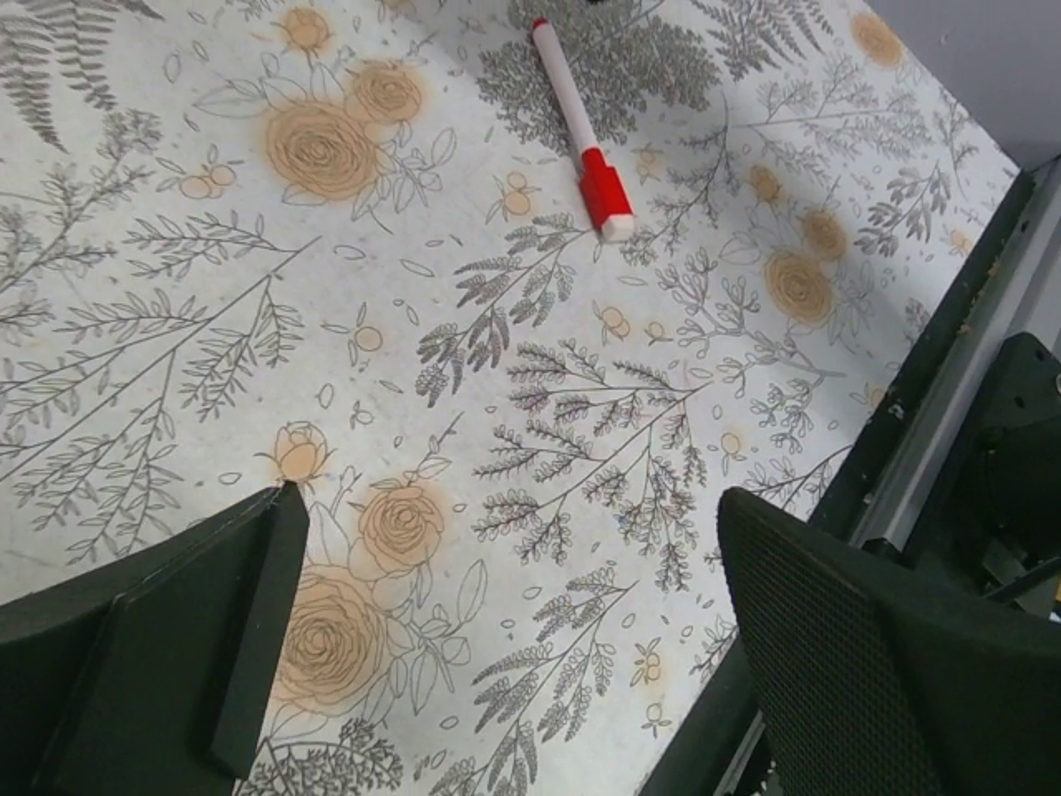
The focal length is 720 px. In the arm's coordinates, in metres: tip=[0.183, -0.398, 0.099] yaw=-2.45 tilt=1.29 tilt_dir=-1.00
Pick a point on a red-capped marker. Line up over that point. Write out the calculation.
Red-capped marker: at (604, 194)
Spot straight below the gripper: (404, 564)
Offset right in the picture ≈ 0.070 m
Offset up in the picture ≈ 0.154 m
Picture right, in the arm's axes = (cos(yaw), sin(yaw)) = (cos(-2.45), sin(-2.45)) = (-0.770, -0.638)
Picture up, in the arm's axes = (-sin(yaw), cos(yaw)) = (0.638, -0.770)
Move = offset right * picture right + offset up * picture up = 0.070 * (-0.770, -0.638) + 0.154 * (0.638, -0.770) = (0.044, -0.163) m
New position = tip + move = (0.183, -0.398) + (0.044, -0.163) = (0.227, -0.561) m
Length of the move = sqrt(0.044^2 + (-0.163)^2) = 0.169 m
Lined up already (within 0.02 m)? 0.169 >= 0.02, so no
